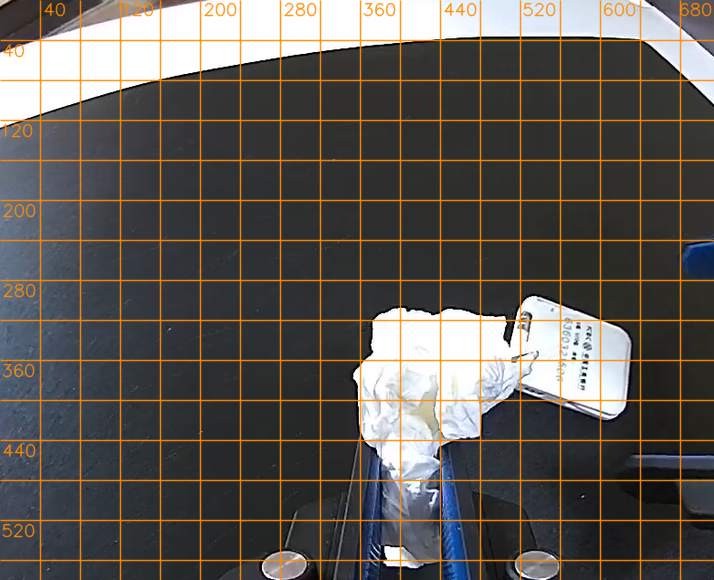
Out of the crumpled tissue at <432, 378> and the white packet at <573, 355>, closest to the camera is the crumpled tissue.
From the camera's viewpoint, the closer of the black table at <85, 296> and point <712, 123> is the black table at <85, 296>.
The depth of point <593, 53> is 35.1 cm.
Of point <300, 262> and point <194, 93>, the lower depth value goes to point <300, 262>.
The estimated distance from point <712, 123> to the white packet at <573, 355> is 25.7 cm.
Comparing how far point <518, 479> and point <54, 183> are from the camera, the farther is point <54, 183>.
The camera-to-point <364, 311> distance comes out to 20.7 cm.
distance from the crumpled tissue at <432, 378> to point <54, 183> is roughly 21.0 cm
